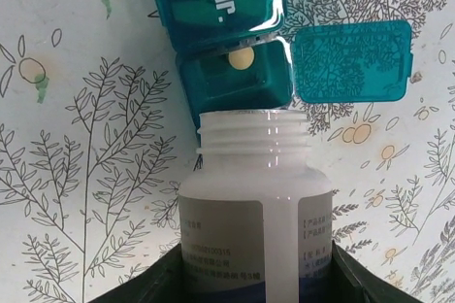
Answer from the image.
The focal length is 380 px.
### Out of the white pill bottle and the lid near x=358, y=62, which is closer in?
white pill bottle

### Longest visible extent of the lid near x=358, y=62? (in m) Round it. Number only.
0.04

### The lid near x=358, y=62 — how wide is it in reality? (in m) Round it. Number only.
0.03

